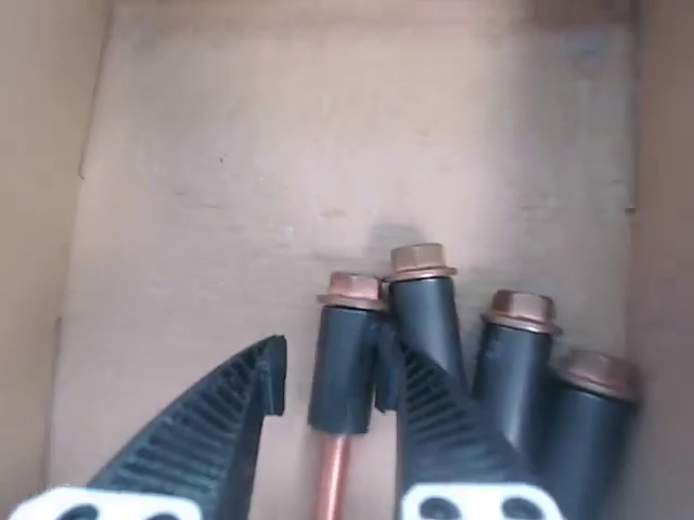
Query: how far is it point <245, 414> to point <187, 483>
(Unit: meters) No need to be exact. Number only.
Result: 0.02
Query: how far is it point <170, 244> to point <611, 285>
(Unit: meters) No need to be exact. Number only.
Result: 0.15
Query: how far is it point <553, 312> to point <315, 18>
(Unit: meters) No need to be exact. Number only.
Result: 0.13
